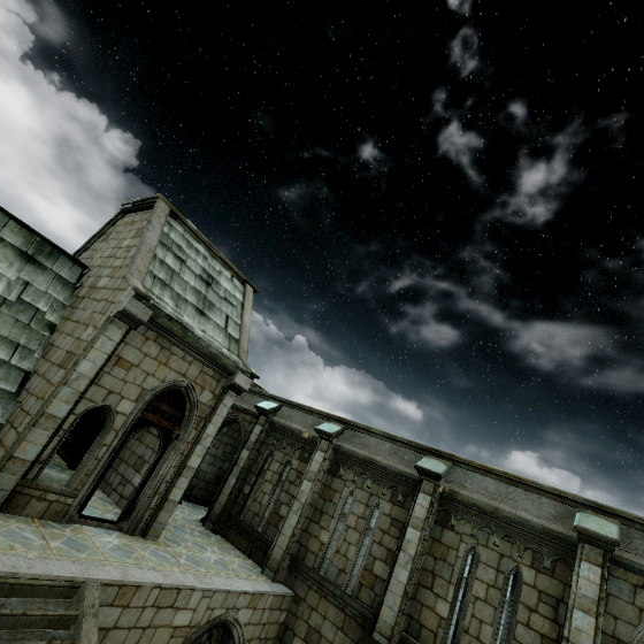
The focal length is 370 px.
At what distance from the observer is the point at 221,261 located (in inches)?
506

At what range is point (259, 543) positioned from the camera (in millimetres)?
12027

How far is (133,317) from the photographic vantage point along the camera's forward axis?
832 cm

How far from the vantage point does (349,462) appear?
1205 cm

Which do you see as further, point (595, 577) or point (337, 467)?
point (337, 467)

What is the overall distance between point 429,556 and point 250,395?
926 cm

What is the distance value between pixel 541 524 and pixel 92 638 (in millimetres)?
9178

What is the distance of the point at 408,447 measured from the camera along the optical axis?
11.3 meters

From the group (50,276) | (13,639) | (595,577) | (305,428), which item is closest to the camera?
(13,639)

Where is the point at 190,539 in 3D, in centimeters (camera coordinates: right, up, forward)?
(-393, -651, 1096)

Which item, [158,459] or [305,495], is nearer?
[158,459]

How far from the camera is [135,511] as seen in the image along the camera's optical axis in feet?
30.3

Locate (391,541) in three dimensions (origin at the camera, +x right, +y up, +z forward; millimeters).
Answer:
(1932, -6117, 10242)

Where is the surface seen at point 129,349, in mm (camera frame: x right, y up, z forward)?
(-4524, -646, 8629)

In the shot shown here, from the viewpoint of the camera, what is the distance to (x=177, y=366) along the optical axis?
9621 mm

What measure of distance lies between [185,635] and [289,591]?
3536 millimetres

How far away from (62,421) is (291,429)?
24.9 ft

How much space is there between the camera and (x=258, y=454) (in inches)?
556

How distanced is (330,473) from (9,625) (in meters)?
8.49

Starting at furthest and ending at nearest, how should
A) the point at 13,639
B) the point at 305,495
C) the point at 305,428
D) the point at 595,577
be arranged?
the point at 305,428 → the point at 305,495 → the point at 595,577 → the point at 13,639

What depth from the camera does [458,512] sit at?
386 inches

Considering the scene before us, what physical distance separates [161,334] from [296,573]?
26.6 ft

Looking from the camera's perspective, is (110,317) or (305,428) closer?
(110,317)
